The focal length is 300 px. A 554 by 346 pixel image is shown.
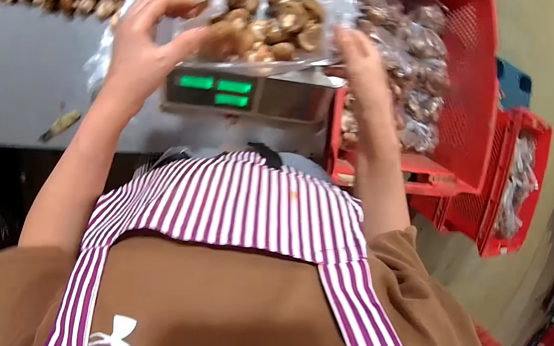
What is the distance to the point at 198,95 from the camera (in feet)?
1.777

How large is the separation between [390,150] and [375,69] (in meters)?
0.104

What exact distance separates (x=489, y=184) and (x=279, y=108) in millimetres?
1014

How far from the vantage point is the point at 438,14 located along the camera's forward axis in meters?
0.736

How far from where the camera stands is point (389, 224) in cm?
39.3

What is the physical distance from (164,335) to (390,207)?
319mm

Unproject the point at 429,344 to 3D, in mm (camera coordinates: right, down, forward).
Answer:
(113, 125, 173)

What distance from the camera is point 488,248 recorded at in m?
1.028

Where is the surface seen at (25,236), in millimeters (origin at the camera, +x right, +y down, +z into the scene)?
(-298, 89, 269)

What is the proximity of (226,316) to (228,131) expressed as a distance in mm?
469

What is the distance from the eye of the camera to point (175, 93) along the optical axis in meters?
0.536

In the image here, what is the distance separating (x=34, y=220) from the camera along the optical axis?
0.267 meters

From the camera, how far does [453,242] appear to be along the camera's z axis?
2028mm

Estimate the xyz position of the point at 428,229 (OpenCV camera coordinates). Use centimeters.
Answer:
(105.4, 40.6, 188.8)

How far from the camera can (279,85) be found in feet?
1.714

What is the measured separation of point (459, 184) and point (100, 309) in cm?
73.1

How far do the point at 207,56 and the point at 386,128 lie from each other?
0.858 ft

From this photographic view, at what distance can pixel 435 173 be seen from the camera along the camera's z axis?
0.651 metres
